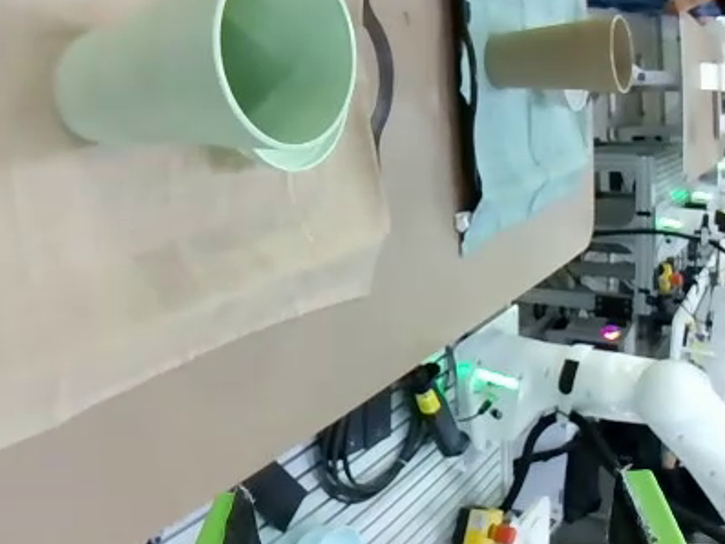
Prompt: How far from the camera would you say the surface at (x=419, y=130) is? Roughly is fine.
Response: Roughly 66 cm.

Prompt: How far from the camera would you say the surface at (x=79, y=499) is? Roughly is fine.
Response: Roughly 38 cm.

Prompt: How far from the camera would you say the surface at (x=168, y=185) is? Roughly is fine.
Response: Roughly 41 cm.

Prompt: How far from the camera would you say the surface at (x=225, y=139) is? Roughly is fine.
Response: Roughly 27 cm.

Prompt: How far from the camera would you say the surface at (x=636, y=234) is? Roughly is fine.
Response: Roughly 223 cm.

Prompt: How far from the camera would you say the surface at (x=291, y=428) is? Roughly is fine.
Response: Roughly 55 cm.

